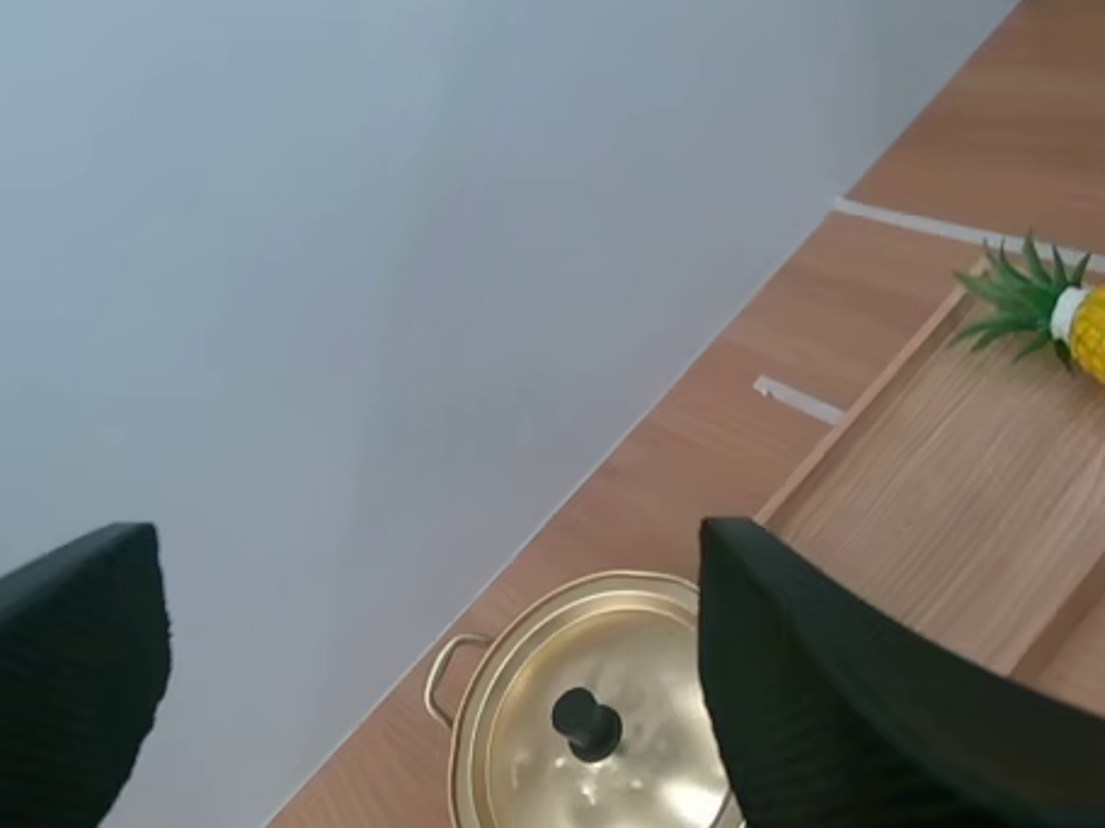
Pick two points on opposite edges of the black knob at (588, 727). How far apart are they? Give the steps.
True size: about 3.3 cm
Opposite edges: (560, 699), (611, 750)
Size in the image = sqrt((611 - 560)^2 + (750 - 699)^2) = 72 px
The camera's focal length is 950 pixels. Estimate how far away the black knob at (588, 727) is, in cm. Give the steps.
Distance from the camera = focal length * true size / size in the image = 950 * 3.3 / 72 = 43.5 cm
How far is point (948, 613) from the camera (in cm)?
46.5
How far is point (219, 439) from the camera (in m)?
0.511
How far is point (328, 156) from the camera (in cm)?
49.7
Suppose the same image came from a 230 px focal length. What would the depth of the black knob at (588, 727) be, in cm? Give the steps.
Distance from the camera = focal length * true size / size in the image = 230 * 3.3 / 72 = 10.5 cm
